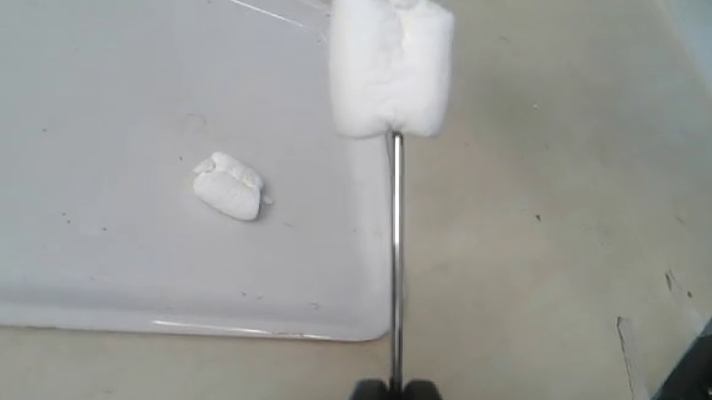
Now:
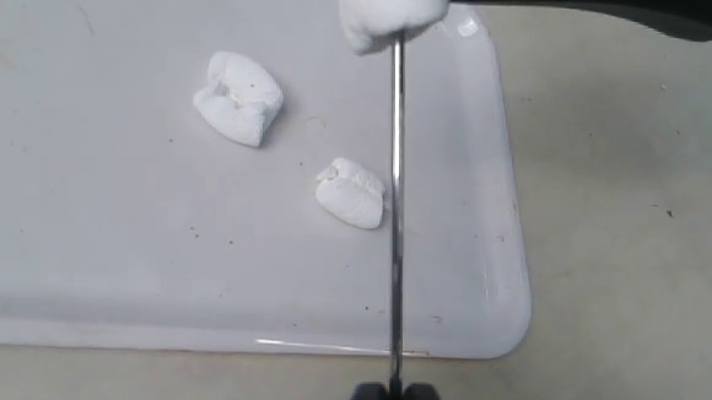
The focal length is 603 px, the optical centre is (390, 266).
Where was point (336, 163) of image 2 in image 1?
[215, 157]
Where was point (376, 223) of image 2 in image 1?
[252, 215]
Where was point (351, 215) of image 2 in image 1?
[229, 206]
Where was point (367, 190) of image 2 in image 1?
[244, 184]
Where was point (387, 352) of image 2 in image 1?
[264, 334]
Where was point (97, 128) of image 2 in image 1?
out of view
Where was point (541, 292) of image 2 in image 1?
[416, 284]
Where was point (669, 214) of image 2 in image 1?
[537, 217]
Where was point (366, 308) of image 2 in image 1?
[243, 294]
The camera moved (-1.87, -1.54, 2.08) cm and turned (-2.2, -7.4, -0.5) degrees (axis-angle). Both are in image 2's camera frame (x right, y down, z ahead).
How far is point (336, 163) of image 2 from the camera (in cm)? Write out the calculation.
Same point in image 1: (215, 157)
Lens distortion: small
With the camera's turn undone = (215, 157) rotated by (2.2, 7.4, 0.5) degrees = (297, 135)
Shift in x = 297 - 336 = -39 px
Pixels from centre = 297 - 390 = -93 px
Depth = (focal length * move right - pixels from centre * move ahead) / shift = (603 * (-1.87) - (-93) * 2.08) / (-39) = (-1127.61 - (-193.44)) / (-39) = -934.17 / (-39) = 24.0 cm
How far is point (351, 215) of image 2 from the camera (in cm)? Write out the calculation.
Same point in image 1: (229, 206)
Lens distortion: small
With the camera's turn undone = (229, 206) rotated by (2.2, 7.4, 0.5) degrees = (310, 183)
Shift in x = 310 - 351 = -41 px
Pixels from centre = 310 - 390 = -80 px
Depth = (focal length * move right - pixels from centre * move ahead) / shift = (603 * (-1.87) - (-80) * 2.08) / (-41) = (-1127.61 - (-166.4)) / (-41) = -961.21 / (-41) = 23.4 cm
